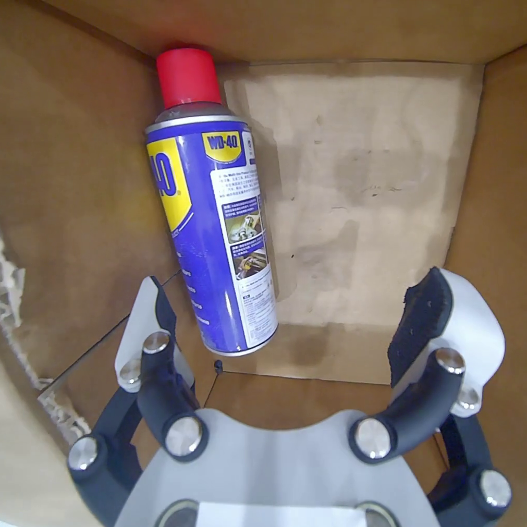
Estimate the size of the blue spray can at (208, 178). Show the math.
Real size ≈ 18.9 cm
Edges: (175, 49), (253, 351)
Size in pixels = √((253 − 175)² + (351 − 49)²) = 312 px
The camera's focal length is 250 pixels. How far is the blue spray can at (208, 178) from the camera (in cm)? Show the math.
Distance from the camera = focal length × real size / size in pixels = 250 × 18.9 / 312 = 15.1 cm
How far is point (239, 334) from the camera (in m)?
0.174
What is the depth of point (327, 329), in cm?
24.4
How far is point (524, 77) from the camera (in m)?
0.116
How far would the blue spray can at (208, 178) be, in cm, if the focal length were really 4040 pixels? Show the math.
Distance from the camera = focal length × real size / size in pixels = 4040 × 18.9 / 312 = 244.7 cm
